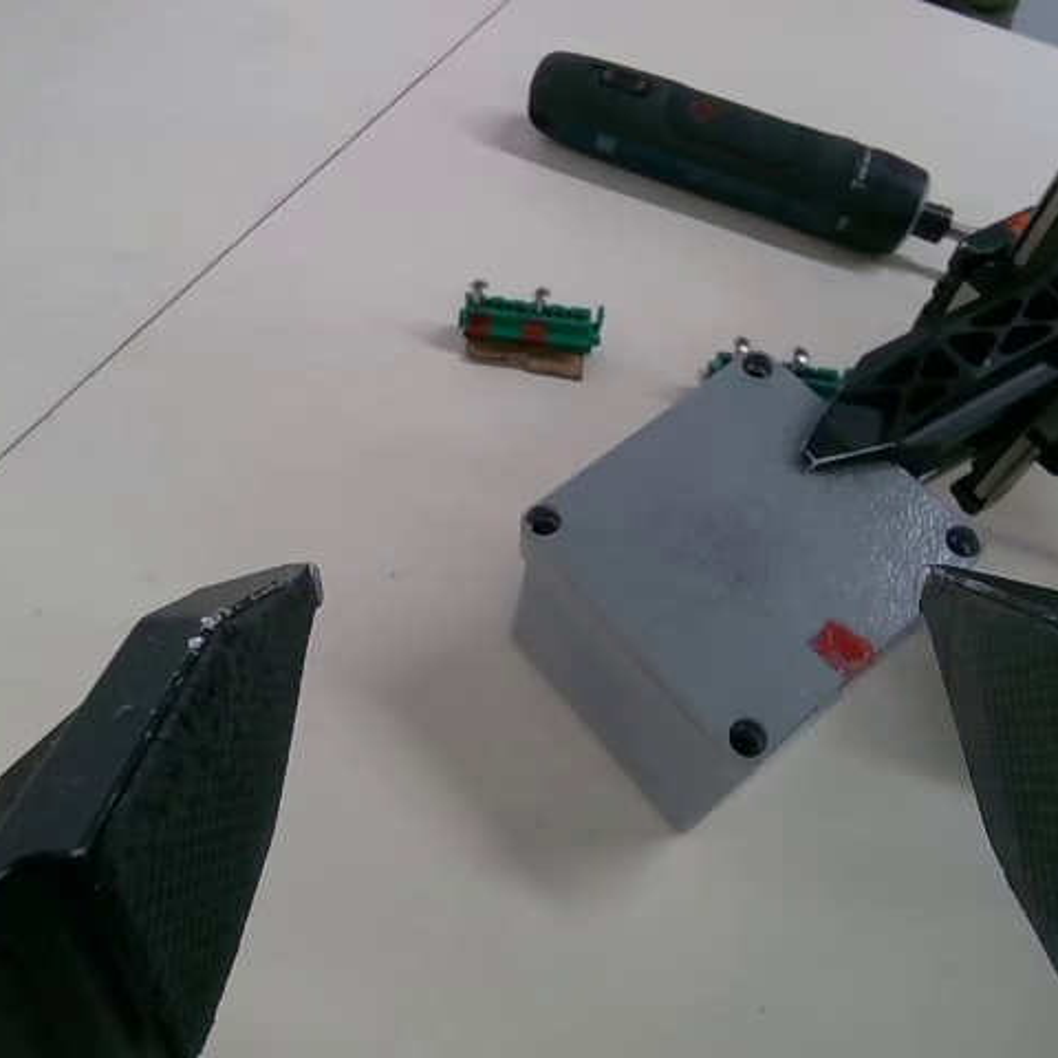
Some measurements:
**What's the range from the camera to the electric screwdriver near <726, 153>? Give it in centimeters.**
36.0 centimeters

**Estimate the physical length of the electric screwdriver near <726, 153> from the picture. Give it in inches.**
6.8 inches

